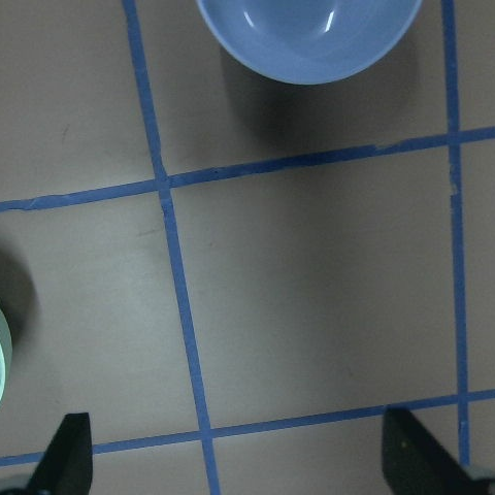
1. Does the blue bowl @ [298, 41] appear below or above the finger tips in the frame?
The blue bowl @ [298, 41] appears above the finger tips in the frame.
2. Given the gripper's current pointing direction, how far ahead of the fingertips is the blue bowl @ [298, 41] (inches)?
Ignoring sideways offset, the blue bowl @ [298, 41] is ahead of the fingertips along the approach axis by 9 in.
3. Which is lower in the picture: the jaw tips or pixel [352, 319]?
The jaw tips are lower in the picture.
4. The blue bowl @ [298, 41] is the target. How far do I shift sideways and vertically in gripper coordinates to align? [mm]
To center the blue bowl @ [298, 41] on the tool axis, the gripper moves 62 mm to the right and 190 mm up.
